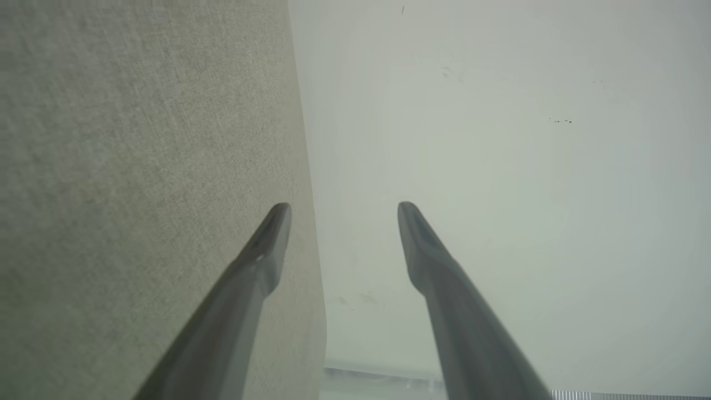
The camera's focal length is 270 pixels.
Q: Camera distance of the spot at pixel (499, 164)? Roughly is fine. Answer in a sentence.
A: Measured from the camera, the spot at pixel (499, 164) is 62cm away.
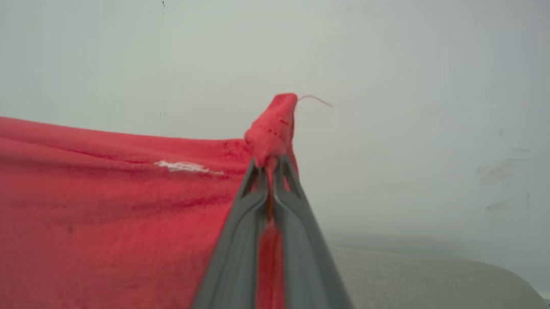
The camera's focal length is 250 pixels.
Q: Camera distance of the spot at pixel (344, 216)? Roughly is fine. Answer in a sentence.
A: Measured from the camera, the spot at pixel (344, 216) is 62cm away.
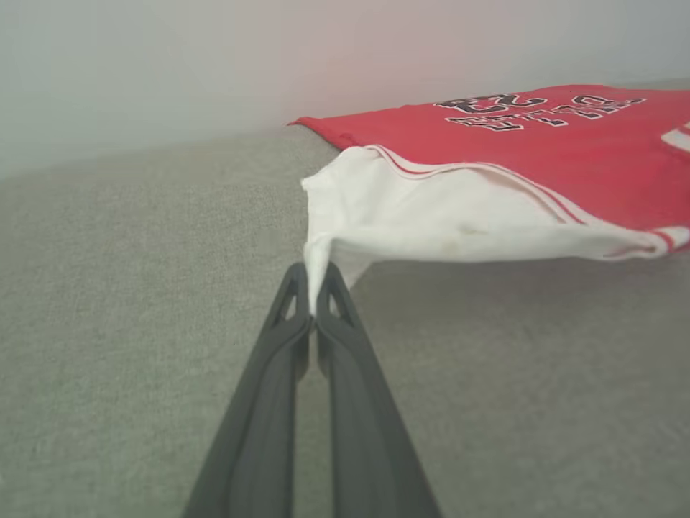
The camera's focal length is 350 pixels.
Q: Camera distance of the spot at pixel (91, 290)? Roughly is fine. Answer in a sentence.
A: Measured from the camera, the spot at pixel (91, 290) is 19cm away.
